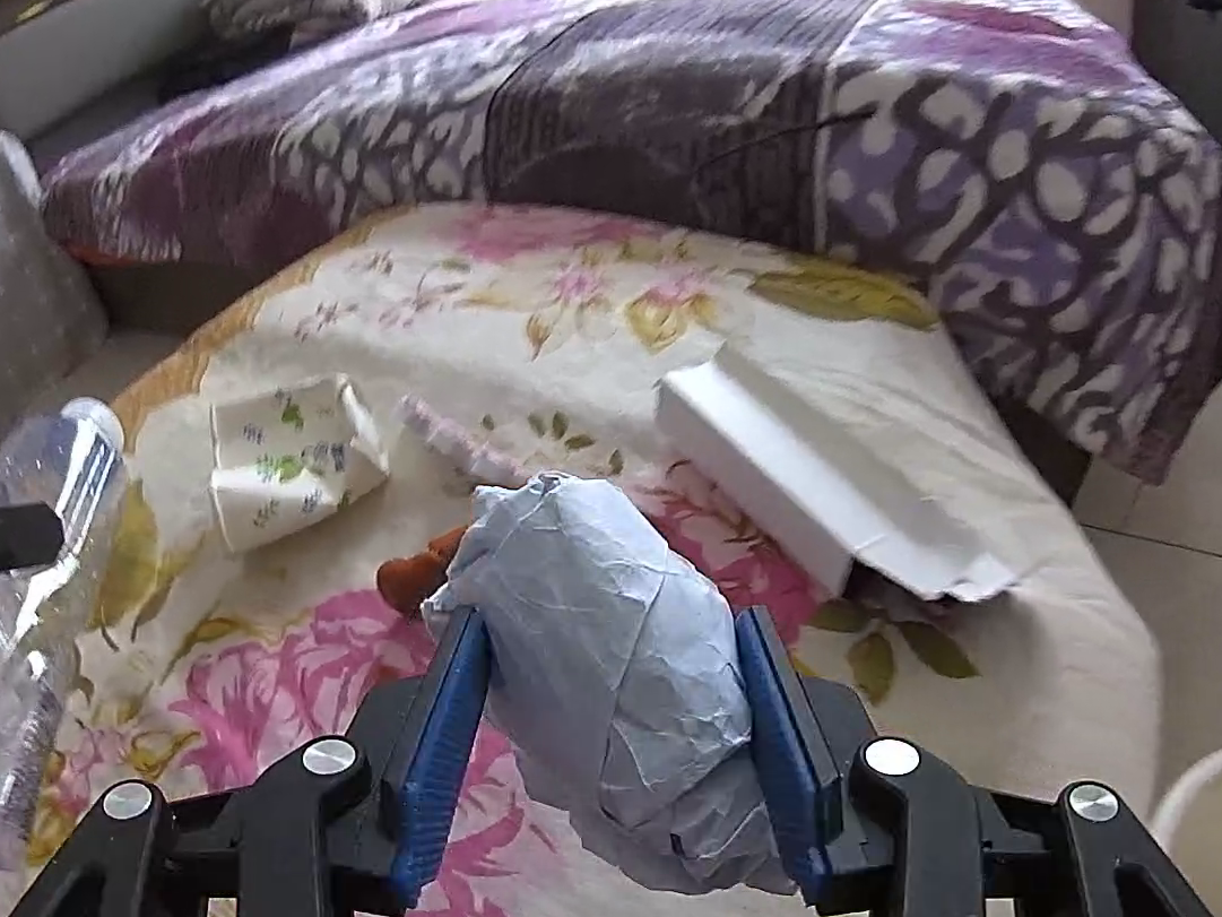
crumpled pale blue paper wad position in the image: 616,656
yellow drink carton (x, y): Not in view
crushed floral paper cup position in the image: 294,469
